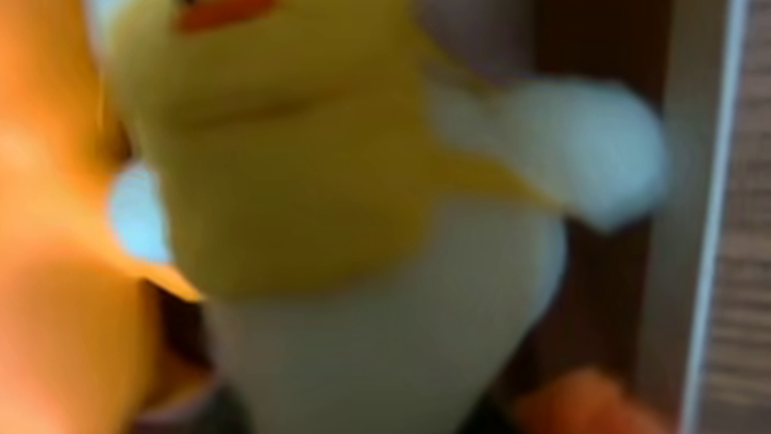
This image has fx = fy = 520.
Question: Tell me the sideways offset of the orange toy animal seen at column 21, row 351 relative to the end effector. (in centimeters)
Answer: left 7.1

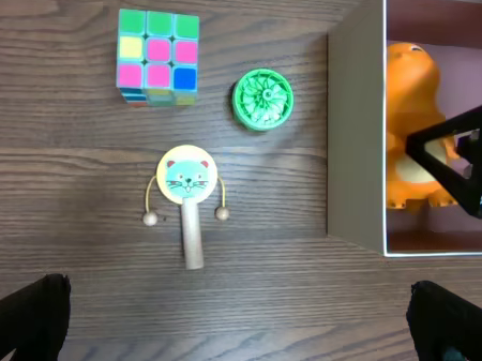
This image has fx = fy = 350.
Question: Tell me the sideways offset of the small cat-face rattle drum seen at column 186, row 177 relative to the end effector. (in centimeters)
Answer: left 4.6

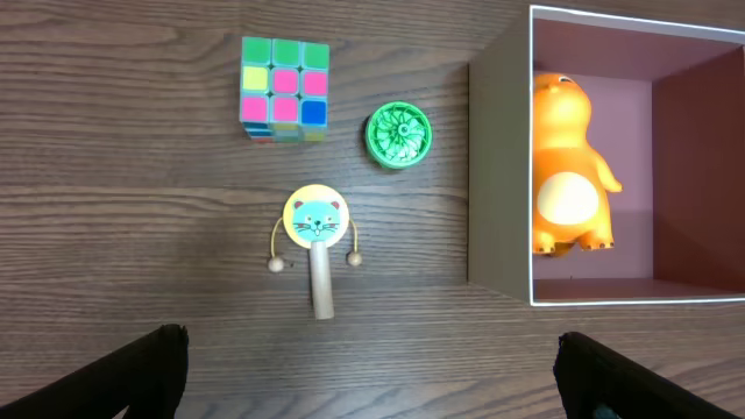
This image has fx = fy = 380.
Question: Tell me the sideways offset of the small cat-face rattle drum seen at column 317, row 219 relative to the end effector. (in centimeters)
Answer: left 4.4

